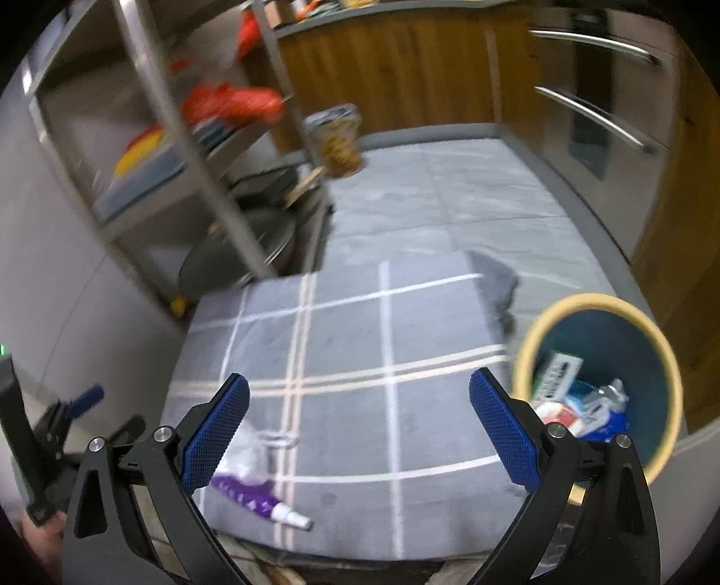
range to the spot at pixel <571, 132> (millimeters) = 541
the full plastic bag at <338, 140> depth value (millimeters) = 1041
line length the full plastic bag at <338, 140> to the spot at pixel <371, 434> (millimeters) = 1124
the spot at pixel <453, 447> distance to camera (millimeters) = 245
the spot at pixel <252, 186>/the spot at pixel <371, 434> closer to camera = spot at pixel <371, 434>
